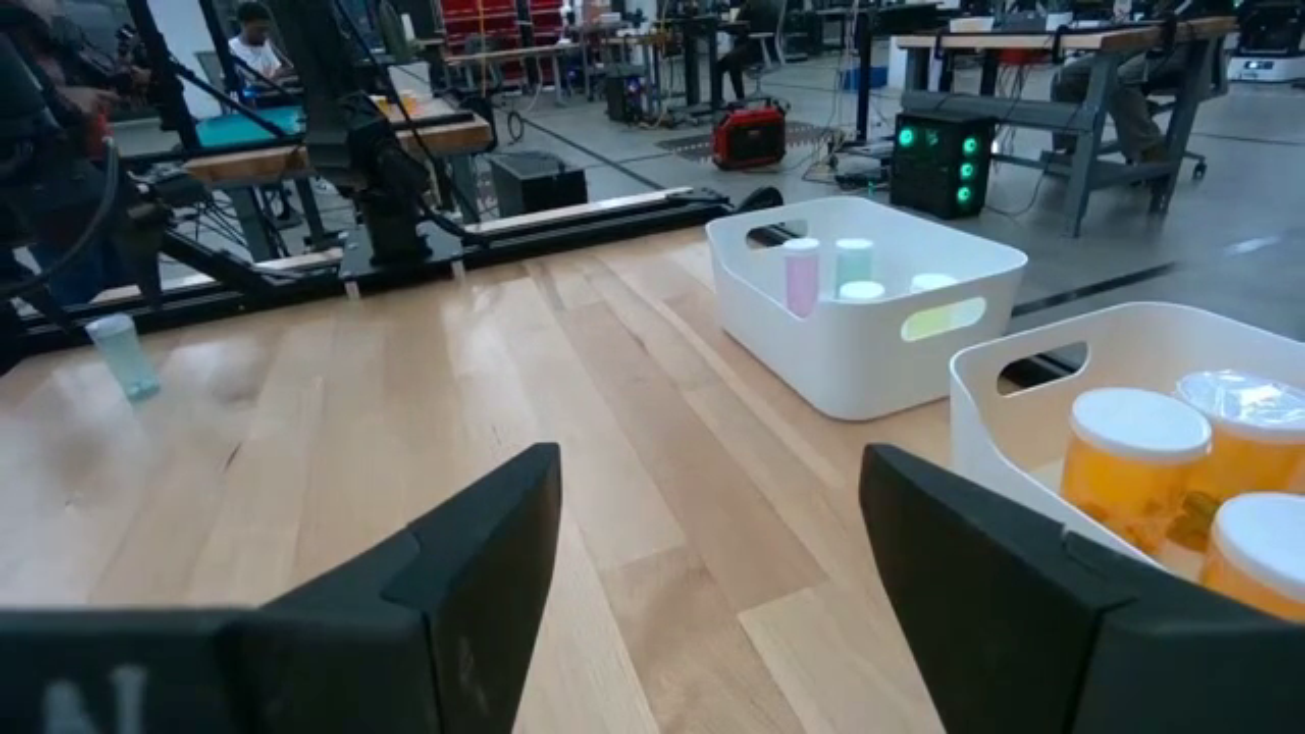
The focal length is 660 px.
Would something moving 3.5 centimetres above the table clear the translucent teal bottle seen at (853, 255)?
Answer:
No.
